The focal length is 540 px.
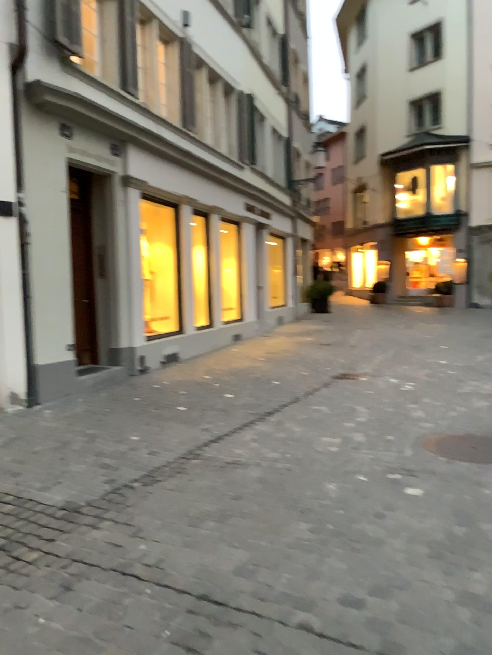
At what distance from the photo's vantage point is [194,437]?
14.9ft

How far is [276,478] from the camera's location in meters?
3.49

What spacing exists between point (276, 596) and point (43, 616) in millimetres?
924

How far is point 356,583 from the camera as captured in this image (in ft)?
7.47

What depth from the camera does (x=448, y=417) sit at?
469 centimetres

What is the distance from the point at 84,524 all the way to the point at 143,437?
5.30 ft

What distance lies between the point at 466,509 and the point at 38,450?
312 cm

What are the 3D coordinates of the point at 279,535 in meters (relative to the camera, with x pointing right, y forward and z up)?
(0.17, 2.71, -1.08)

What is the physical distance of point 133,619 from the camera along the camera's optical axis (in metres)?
2.08

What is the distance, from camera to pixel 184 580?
2342mm

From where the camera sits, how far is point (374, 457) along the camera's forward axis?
3791 millimetres

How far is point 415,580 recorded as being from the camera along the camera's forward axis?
228cm

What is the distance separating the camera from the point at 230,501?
316 cm

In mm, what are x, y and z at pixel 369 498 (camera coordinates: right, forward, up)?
(712, 3107, -1027)

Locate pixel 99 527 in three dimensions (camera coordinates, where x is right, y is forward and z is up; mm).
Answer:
(-779, 2906, -1112)
